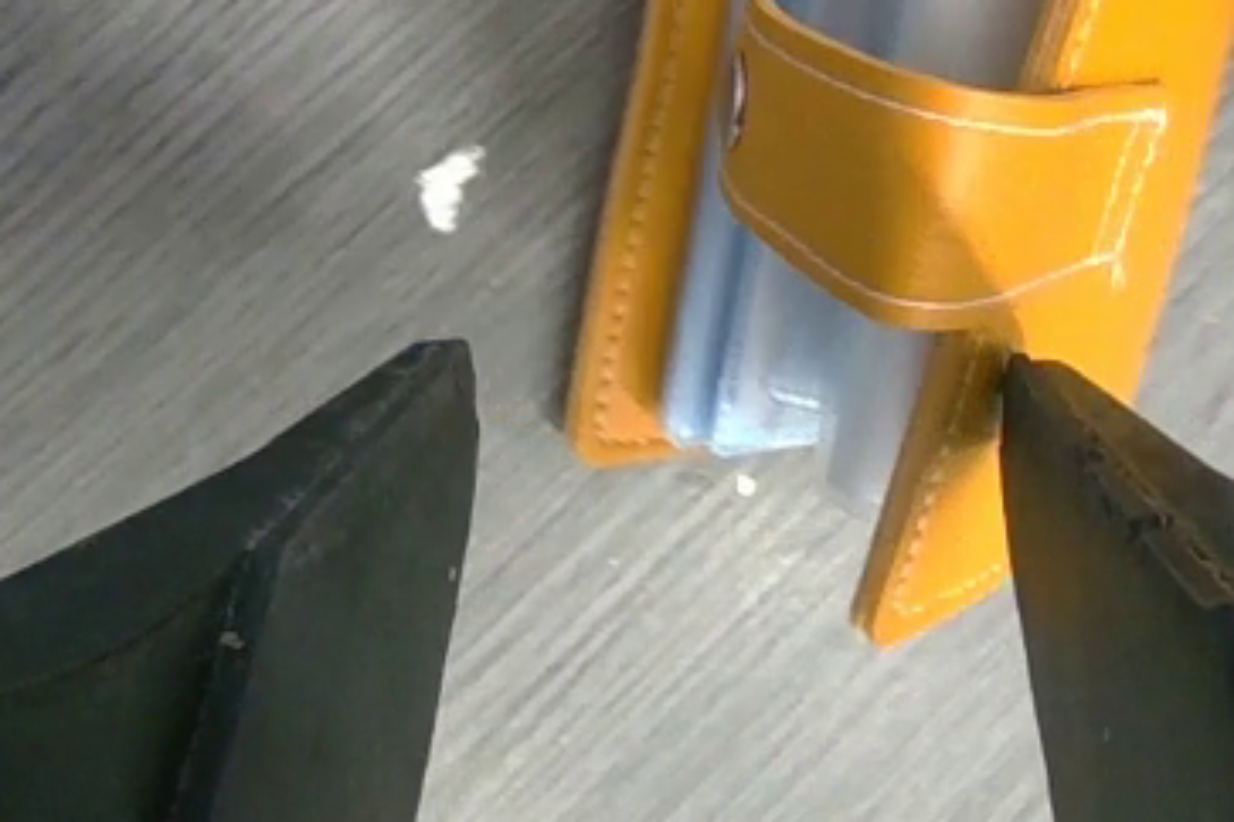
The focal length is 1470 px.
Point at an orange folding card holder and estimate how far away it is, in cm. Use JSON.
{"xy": [963, 205], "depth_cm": 13.2}
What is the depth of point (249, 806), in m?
0.084
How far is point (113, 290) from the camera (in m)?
0.151
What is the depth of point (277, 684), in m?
0.089
